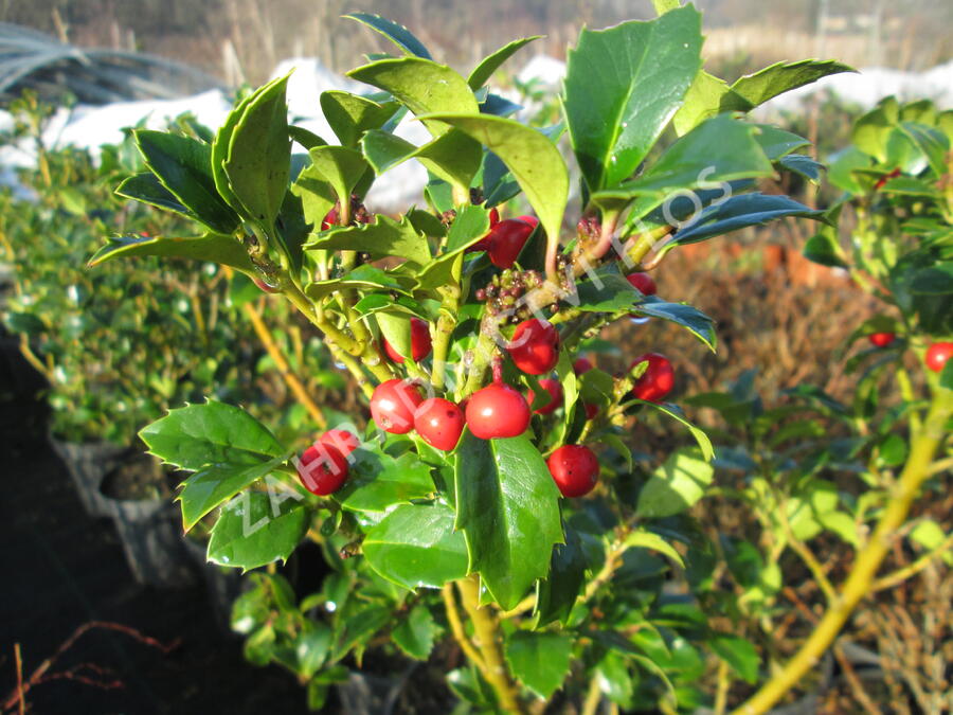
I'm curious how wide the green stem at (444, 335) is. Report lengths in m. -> 0.003 metres.
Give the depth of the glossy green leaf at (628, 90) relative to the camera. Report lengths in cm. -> 12.1 centimetres.
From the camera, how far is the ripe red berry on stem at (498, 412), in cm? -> 12.7 centimetres.
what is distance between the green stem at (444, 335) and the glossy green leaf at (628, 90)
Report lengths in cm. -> 4.9 centimetres.
